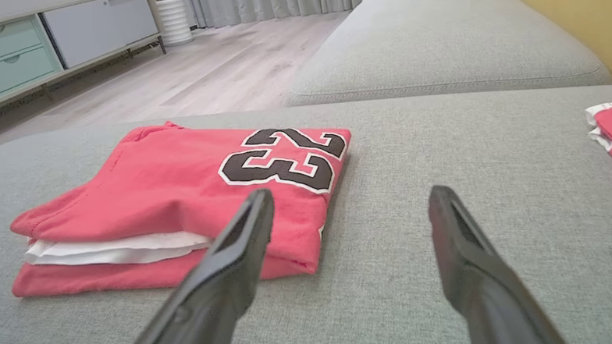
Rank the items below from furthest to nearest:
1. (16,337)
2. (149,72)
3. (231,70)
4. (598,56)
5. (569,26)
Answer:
(149,72), (231,70), (569,26), (598,56), (16,337)

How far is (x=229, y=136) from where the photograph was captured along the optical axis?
0.321 m

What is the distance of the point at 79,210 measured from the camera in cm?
28.6

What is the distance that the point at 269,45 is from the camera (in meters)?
2.701

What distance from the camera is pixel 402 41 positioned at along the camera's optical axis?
707 millimetres

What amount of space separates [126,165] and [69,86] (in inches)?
107.32

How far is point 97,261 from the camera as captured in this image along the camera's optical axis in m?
0.254

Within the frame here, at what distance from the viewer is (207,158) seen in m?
0.286

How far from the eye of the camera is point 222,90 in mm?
1943

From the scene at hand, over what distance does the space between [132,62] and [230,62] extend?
3.241ft

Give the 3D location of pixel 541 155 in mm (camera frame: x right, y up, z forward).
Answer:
(181, 13, 278)

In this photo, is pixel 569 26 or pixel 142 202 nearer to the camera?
pixel 142 202

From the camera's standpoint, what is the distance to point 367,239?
0.779 ft

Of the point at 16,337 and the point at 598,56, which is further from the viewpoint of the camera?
the point at 598,56

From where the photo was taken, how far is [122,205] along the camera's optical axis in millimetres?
275

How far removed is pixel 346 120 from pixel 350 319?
0.798ft

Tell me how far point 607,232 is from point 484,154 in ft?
0.346

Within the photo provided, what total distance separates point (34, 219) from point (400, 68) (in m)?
0.531

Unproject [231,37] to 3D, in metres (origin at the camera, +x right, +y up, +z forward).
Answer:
(-0.612, 1.123, 3.254)

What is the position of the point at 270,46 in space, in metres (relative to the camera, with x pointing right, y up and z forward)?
(-0.242, 0.875, 2.700)

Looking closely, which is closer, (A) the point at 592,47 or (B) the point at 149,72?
(A) the point at 592,47

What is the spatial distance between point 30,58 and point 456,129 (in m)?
2.409

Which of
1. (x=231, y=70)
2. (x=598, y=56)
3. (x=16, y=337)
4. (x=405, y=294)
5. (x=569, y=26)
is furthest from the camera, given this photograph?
(x=231, y=70)
